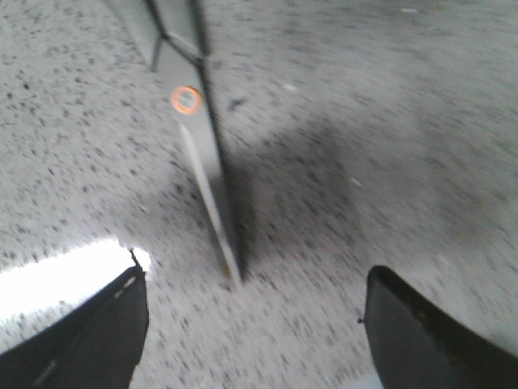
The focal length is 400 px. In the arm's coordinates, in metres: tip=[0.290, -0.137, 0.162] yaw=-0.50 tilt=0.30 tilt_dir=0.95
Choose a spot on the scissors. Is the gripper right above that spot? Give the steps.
Scissors: at (164, 30)
Where the gripper would land: (257, 250)
Offset right in the picture ≈ -0.034 m
Offset up in the picture ≈ 0.092 m
Picture right, in the arm's axes = (cos(yaw), sin(yaw)) = (cos(-0.50), sin(-0.50)) = (0.878, -0.479)
Picture up, in the arm's axes = (-sin(yaw), cos(yaw)) = (0.479, 0.878)
Move = offset right * picture right + offset up * picture up = -0.034 * (0.878, -0.479) + 0.092 * (0.479, 0.878) = (0.014, 0.097) m
Goal = tip + move = (0.290, -0.137) + (0.014, 0.097) = (0.304, -0.040) m
Distance to move = sqrt(0.014^2 + 0.097^2) = 0.098 m
Lined up (within 0.02 m)? 0.098 >= 0.02, so no
